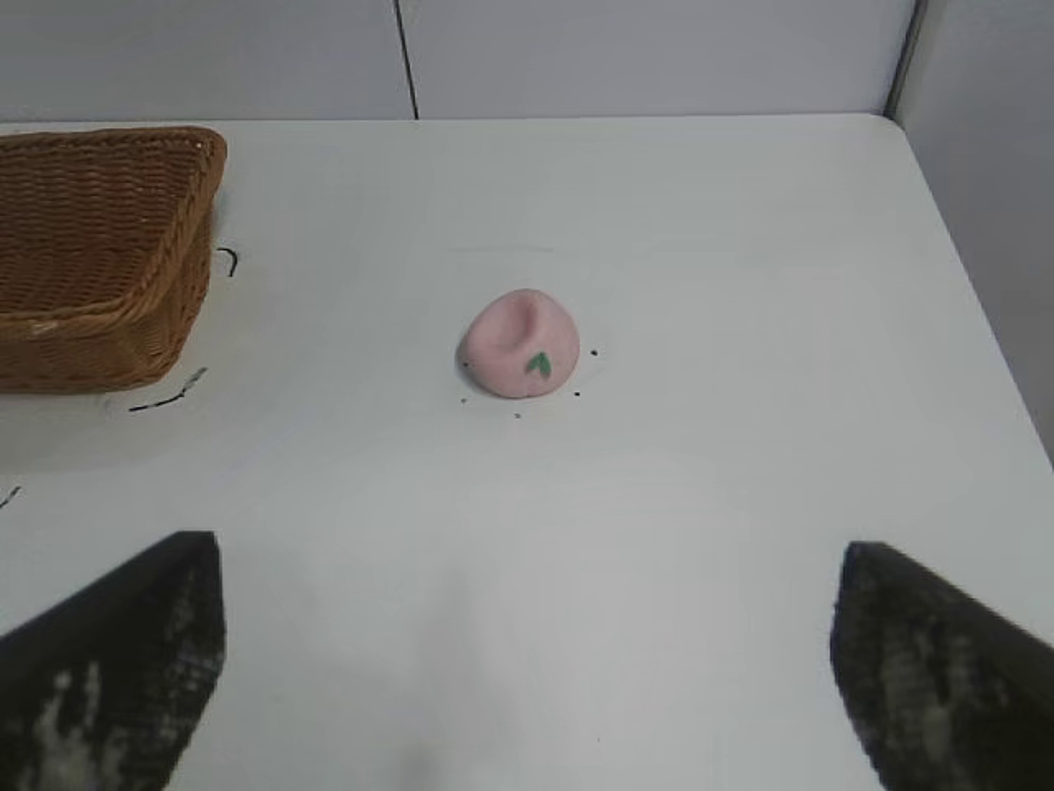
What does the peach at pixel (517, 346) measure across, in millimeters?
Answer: about 67 mm
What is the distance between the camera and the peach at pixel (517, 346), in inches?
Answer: about 18.4 in
